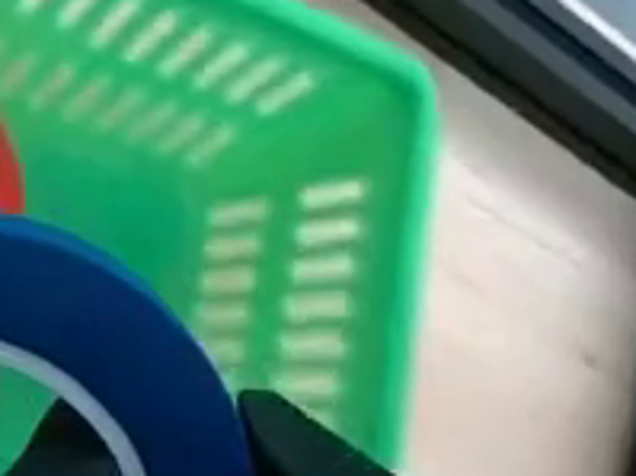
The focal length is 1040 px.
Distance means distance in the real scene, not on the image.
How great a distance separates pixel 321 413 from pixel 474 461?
3.55 inches

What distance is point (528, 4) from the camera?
0.902ft

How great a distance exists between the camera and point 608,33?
0.298m

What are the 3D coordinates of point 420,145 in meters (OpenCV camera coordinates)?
(0.016, -0.016, 0.188)

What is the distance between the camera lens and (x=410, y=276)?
0.182m

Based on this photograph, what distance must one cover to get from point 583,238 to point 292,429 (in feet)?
0.691

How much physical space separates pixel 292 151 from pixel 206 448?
11.3 centimetres

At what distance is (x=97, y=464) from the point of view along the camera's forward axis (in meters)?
0.087

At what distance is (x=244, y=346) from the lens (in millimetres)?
197

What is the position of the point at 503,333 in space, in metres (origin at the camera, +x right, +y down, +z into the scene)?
(0.044, 0.024, 0.274)

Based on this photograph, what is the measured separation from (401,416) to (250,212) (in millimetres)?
55

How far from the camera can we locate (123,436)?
9.0 cm

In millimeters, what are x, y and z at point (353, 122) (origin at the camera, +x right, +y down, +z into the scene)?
(5, -21, 193)

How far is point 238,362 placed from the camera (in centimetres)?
19.7

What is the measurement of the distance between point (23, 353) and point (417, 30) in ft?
0.658

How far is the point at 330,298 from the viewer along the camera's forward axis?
18.9 cm

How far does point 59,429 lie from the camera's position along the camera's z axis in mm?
94
